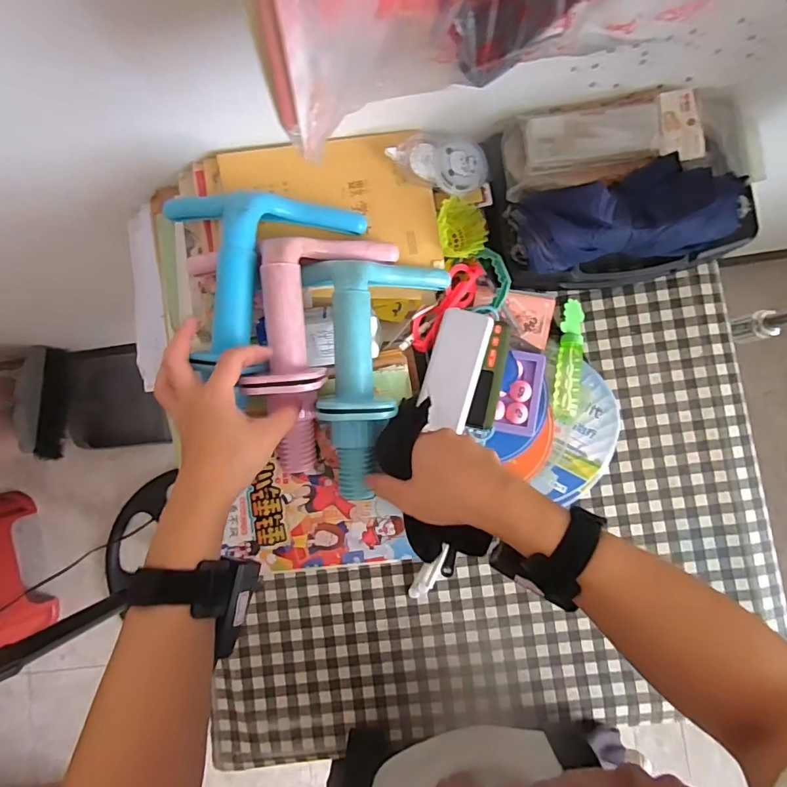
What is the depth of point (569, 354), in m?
0.54
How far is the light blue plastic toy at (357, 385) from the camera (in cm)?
44.4
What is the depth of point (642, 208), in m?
0.43
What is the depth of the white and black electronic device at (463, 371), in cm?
48.8
